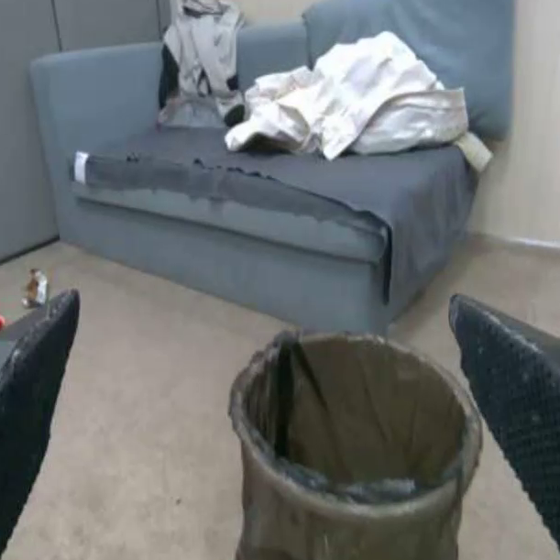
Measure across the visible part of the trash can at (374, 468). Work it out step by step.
Actual size ≈ 21.0 cm
Endpoints: (242, 466), (474, 471)
Size in pixels = sqrt((474 - 242)^2 + (471 - 466)^2) = 232 px
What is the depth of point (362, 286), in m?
1.016
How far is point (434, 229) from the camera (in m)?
1.099
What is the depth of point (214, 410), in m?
0.968
